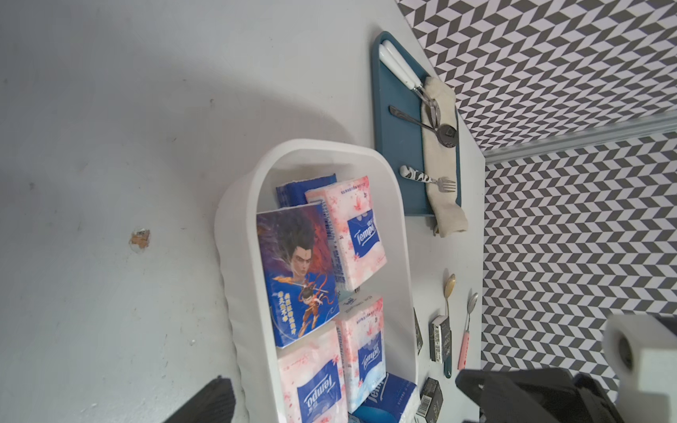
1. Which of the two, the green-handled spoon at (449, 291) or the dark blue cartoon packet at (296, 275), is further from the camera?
green-handled spoon
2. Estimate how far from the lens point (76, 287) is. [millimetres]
127
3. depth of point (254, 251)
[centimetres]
13.3
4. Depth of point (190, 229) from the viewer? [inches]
6.6
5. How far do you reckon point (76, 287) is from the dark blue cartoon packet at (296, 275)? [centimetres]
10.7
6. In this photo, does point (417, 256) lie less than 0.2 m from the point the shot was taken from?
No.
